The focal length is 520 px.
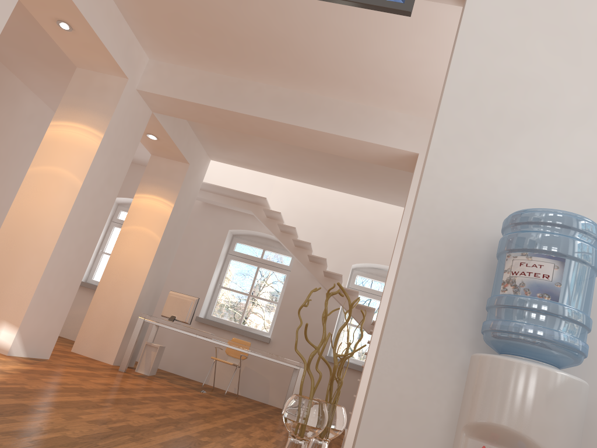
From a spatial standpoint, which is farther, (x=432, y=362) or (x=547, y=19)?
(x=547, y=19)

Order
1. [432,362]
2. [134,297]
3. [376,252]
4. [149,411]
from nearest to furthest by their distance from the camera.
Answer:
[432,362] → [149,411] → [134,297] → [376,252]

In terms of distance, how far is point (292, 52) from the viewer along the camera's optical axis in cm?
488

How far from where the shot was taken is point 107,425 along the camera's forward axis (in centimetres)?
314

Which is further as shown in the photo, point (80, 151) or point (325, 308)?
point (80, 151)

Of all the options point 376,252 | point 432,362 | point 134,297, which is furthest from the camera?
point 376,252

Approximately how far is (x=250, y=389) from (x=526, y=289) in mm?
7178

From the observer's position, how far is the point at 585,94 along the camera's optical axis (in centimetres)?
255

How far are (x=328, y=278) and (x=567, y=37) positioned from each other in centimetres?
591

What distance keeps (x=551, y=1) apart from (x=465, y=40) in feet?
1.67

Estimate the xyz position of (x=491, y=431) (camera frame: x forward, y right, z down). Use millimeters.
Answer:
(1779, 663, 715)

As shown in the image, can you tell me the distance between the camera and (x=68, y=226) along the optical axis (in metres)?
5.15

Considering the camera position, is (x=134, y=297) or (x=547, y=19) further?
(x=134, y=297)

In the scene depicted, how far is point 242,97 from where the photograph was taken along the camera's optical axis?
5.56 m

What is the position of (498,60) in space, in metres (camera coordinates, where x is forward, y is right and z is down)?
(2.65, 1.02, -0.84)

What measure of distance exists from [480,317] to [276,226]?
639 cm

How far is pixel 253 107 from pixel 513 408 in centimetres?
437

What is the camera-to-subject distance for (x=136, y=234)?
7.38 metres

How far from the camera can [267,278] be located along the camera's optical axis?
1114 centimetres

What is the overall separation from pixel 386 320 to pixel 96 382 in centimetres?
349

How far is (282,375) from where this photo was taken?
8474 millimetres

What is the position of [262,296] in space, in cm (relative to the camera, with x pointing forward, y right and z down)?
(1103, -78, 154)

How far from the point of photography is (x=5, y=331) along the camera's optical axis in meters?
4.81
